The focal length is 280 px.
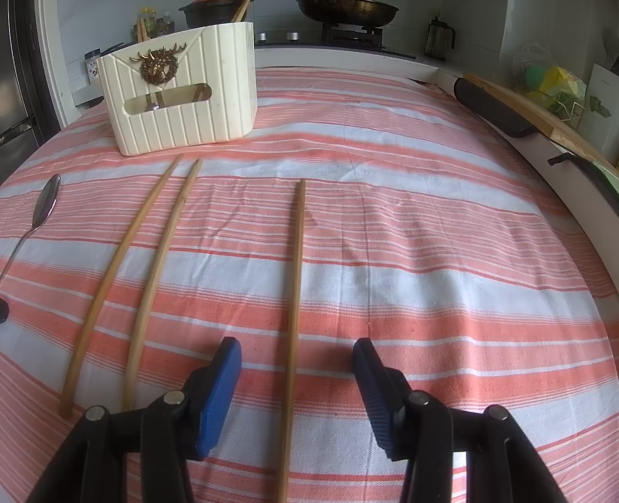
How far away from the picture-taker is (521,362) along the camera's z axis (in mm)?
111

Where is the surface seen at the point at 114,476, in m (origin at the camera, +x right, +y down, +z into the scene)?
(-0.049, 0.056, 0.039)

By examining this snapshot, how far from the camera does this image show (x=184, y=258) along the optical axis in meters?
0.153

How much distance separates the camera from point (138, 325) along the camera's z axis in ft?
0.392

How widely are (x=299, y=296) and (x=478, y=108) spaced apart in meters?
0.474

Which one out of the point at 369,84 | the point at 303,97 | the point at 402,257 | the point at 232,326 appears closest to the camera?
the point at 232,326

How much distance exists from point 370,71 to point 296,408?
67.9cm

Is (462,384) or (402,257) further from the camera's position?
(402,257)

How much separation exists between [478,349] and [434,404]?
0.068m

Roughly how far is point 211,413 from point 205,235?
0.391 feet

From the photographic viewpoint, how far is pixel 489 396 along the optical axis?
0.330 ft

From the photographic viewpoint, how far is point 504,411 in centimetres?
6.0

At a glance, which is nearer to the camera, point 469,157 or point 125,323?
point 125,323

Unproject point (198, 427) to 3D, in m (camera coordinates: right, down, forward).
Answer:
(-0.030, 0.048, 0.061)

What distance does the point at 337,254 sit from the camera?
0.522 ft

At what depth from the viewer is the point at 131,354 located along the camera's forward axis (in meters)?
0.109

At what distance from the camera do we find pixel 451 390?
0.336 ft

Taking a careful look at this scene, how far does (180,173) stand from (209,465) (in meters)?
0.217

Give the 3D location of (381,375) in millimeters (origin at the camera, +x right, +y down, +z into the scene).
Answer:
(25, 42, 86)

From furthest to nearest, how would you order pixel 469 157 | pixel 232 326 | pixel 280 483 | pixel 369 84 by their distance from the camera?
pixel 369 84 → pixel 469 157 → pixel 232 326 → pixel 280 483

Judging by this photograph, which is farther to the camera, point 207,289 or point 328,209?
point 328,209

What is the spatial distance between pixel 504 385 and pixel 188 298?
0.172 meters

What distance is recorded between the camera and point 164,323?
123mm
